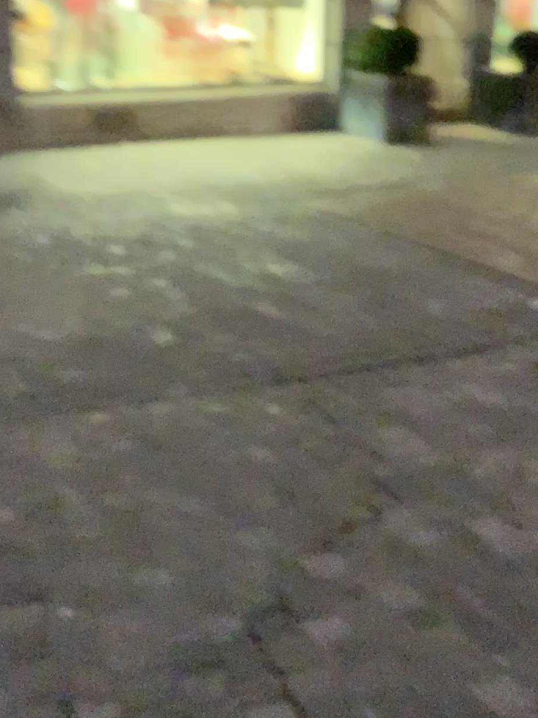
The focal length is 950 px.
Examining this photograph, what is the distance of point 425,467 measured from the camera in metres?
2.81

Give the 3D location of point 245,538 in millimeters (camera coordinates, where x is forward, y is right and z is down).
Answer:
(2413, -59, 451)

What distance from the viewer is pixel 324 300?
4.28 m

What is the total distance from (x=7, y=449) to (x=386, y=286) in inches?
86.7

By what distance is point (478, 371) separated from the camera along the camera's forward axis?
3551mm

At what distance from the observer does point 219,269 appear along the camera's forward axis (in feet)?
15.3

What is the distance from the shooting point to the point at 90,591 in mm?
2186

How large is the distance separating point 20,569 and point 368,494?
951 millimetres

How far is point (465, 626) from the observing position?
6.85 feet

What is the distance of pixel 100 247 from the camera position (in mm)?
4912

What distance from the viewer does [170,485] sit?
2663mm

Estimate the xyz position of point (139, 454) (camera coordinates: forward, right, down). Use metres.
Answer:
(2.84, -0.38, 0.28)

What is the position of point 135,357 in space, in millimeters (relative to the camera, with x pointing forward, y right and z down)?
(3564, -498, -6)

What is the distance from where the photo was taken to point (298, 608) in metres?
2.14
